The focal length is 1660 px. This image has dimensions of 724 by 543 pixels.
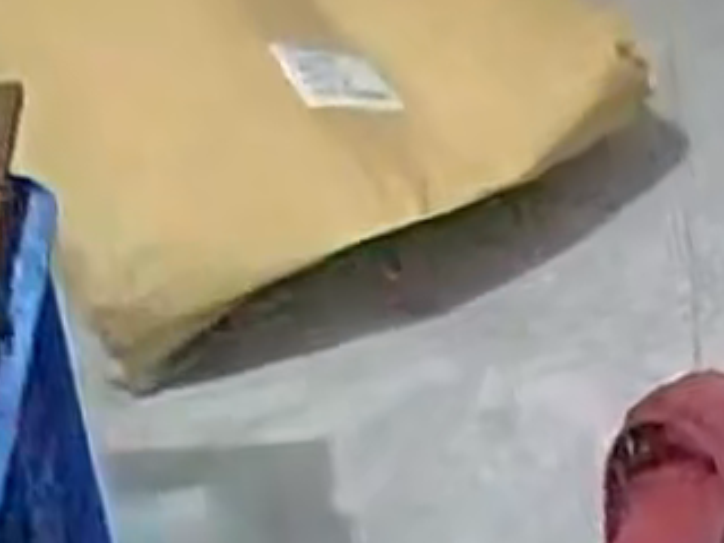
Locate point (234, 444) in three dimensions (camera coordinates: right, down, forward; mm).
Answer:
(-77, 105, 1020)

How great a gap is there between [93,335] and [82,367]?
0.86 inches

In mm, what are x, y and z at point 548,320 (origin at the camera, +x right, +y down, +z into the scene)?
(121, 31, 1076)

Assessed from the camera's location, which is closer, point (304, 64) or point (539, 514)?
point (539, 514)

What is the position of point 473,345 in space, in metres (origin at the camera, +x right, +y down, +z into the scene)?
(0.071, 0.046, 1.052)

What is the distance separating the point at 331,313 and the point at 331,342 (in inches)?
0.79

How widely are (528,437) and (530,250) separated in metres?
0.15

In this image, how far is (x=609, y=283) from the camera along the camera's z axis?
43.48 inches

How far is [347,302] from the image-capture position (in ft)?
3.46

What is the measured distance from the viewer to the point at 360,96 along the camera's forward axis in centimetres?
117.7

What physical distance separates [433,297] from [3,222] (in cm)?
41.3

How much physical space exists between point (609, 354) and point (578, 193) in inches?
5.08

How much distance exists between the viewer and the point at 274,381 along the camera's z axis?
1.05m

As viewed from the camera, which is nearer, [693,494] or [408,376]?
[693,494]

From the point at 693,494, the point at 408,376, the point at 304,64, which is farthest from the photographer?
the point at 304,64

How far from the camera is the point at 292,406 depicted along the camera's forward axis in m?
1.03

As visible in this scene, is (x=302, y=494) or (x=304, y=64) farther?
(x=304, y=64)

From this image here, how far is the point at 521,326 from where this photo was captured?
1.07 m

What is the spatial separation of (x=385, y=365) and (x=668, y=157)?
0.911 feet

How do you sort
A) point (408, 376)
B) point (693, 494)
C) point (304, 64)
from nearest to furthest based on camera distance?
point (693, 494), point (408, 376), point (304, 64)

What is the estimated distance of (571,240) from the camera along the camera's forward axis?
115.4cm

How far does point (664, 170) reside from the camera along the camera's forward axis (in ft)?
3.85

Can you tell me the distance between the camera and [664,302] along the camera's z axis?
109.6 cm
